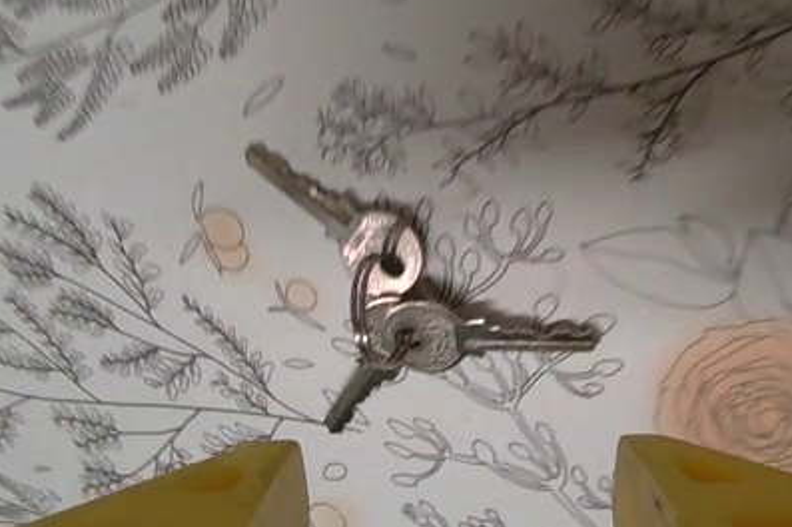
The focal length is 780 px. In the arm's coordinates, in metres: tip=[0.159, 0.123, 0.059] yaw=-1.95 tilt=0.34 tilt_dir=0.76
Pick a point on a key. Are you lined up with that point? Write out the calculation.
Key: at (429, 326)
Going straight down, the gripper lands at: (543, 295)
Offset right in the image ~ -0.021 m
Offset up in the image ~ -0.009 m
Image right, in the arm's axes = (cos(yaw), sin(yaw)) = (cos(-1.95), sin(-1.95)) = (-0.370, -0.929)
Image up, in the arm's axes = (-sin(yaw), cos(yaw)) = (0.929, -0.370)
Move = offset right * image right + offset up * image up = -0.021 * (-0.370, -0.929) + (-0.009) * (0.929, -0.370) = (-0.001, 0.023) m
Target = tip + move = (0.159, 0.123) + (-0.001, 0.023) = (0.158, 0.146) m
Length of the move = sqrt((-0.001)**2 + 0.023**2) = 0.023 m
Lined up (within 0.02 m)? 0.023 >= 0.02, so no
